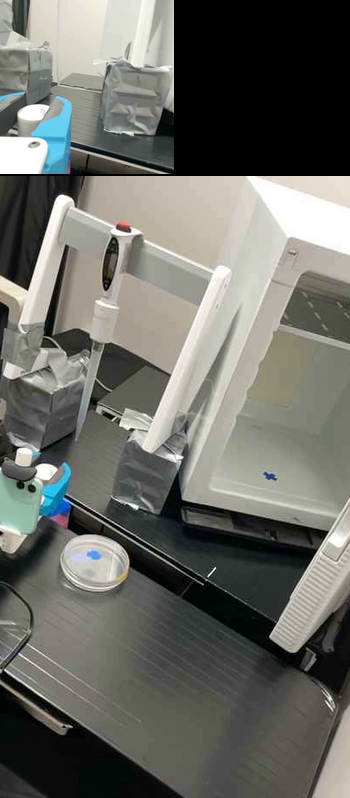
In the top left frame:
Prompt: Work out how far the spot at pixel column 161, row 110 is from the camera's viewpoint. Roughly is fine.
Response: Roughly 0.26 m from the viewpoint.

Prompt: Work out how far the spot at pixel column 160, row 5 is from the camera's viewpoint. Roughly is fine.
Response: Roughly 0.30 m from the viewpoint.

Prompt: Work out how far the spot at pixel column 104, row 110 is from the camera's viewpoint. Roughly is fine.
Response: Roughly 0.27 m from the viewpoint.

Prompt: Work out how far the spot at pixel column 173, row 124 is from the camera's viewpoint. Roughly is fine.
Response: Roughly 0.32 m from the viewpoint.

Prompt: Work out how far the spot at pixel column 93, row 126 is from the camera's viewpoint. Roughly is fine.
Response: Roughly 0.28 m from the viewpoint.

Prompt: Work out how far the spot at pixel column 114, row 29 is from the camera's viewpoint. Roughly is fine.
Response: Roughly 0.44 m from the viewpoint.

